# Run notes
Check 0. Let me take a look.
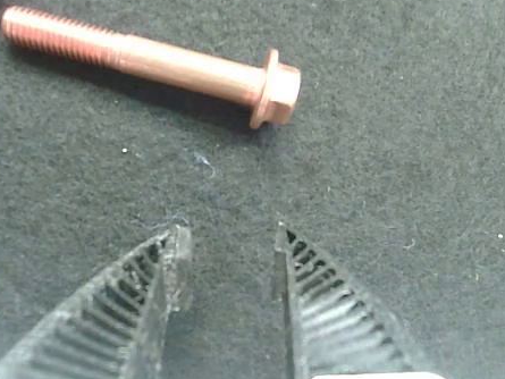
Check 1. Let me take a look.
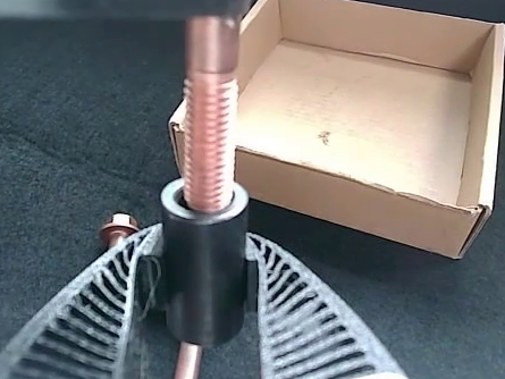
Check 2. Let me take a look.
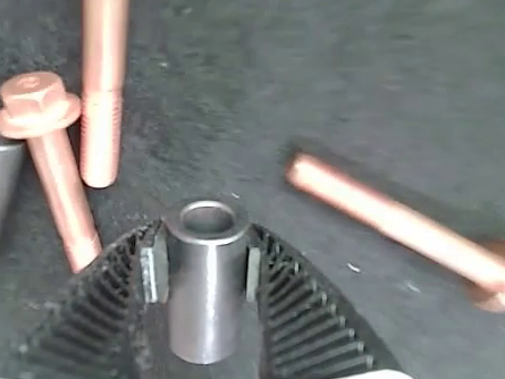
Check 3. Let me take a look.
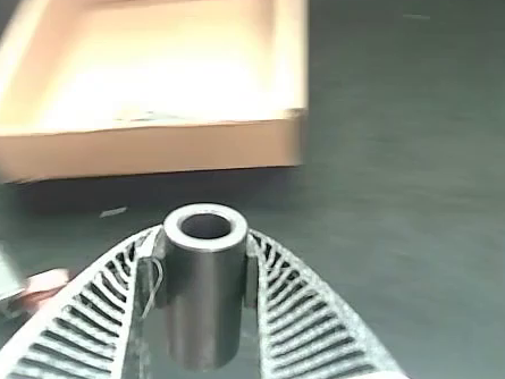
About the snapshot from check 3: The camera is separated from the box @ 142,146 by 252 millimeters.
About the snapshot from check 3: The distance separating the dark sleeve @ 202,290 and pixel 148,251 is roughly 15 millimeters.
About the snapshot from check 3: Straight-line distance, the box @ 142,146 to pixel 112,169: 28 millimeters.
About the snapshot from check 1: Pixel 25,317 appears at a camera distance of 256 millimeters.
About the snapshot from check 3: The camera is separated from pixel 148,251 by 118 millimeters.
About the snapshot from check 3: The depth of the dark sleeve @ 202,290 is 120 millimeters.
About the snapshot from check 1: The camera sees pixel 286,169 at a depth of 257 millimeters.
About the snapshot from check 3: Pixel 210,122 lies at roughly 236 millimeters from the camera.
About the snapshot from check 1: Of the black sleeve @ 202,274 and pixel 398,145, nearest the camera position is the black sleeve @ 202,274.
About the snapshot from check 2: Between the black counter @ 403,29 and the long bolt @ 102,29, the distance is 76 millimeters.
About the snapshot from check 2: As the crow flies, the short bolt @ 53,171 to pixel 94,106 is 22 millimeters.
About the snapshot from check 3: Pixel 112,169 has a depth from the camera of 270 millimeters.
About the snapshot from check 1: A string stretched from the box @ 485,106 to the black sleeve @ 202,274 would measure 228 millimeters.
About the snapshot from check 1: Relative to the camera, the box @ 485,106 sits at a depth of 288 millimeters.
